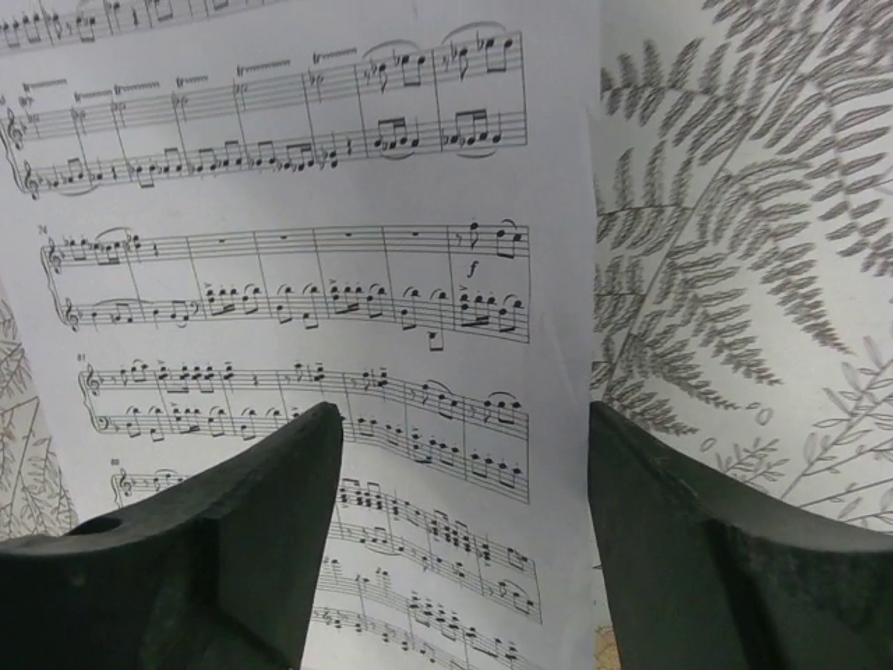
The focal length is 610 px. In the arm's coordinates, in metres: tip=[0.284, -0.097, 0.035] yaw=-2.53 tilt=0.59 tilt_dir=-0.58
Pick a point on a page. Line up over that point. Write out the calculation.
Page: at (278, 184)
Where the gripper would land: (486, 370)
Gap right in the image ≈ -0.061 m
Gap up in the image ≈ 0.052 m
Image right, in the arm's axes = (cos(yaw), sin(yaw)) = (cos(-2.53), sin(-2.53)) = (-0.819, -0.574)
Image up, in the arm's axes = (-sin(yaw), cos(yaw)) = (0.574, -0.819)
Move = gap right * image right + gap up * image up = -0.061 * (-0.819, -0.574) + 0.052 * (0.574, -0.819) = (0.080, -0.008) m
New position = tip + move = (0.284, -0.097) + (0.080, -0.008) = (0.364, -0.105) m
Length of the move = sqrt(0.080^2 + (-0.008)^2) = 0.080 m
Already lined up (within 0.02 m)? 0.080 >= 0.02, so no
